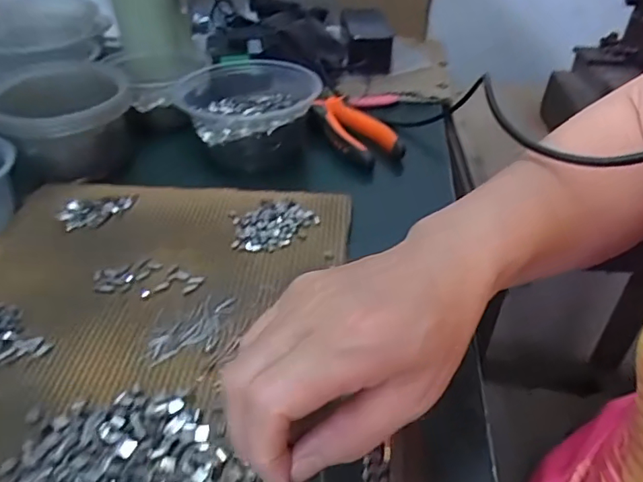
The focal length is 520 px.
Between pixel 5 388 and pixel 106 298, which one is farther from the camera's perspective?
pixel 106 298

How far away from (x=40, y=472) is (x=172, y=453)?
6.0cm

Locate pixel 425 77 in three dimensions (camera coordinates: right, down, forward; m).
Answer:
(0.136, -0.213, 0.674)

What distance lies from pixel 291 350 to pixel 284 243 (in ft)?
0.624

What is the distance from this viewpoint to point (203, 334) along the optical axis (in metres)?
0.320

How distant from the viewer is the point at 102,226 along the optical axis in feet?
1.330

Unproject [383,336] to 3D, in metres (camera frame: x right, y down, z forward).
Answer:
(0.023, 0.036, 0.195)

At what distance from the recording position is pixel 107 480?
9.44 inches

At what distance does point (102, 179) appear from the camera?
0.481m

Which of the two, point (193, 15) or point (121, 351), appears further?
point (193, 15)

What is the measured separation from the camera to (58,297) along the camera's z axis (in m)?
0.350

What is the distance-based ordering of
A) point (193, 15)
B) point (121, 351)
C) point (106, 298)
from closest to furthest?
point (121, 351)
point (106, 298)
point (193, 15)

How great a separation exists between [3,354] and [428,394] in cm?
24.8

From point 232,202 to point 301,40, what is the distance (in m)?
0.297

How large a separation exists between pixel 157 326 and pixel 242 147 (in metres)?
0.204

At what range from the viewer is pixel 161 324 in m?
0.325

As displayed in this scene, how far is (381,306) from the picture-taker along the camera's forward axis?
20.6cm

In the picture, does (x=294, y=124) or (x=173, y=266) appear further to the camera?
(x=294, y=124)

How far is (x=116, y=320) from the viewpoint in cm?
32.8

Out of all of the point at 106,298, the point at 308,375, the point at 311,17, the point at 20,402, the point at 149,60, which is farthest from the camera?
the point at 311,17

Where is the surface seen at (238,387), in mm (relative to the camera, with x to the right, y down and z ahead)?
(-31, 55, 196)

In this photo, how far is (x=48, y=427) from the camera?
10.55 inches
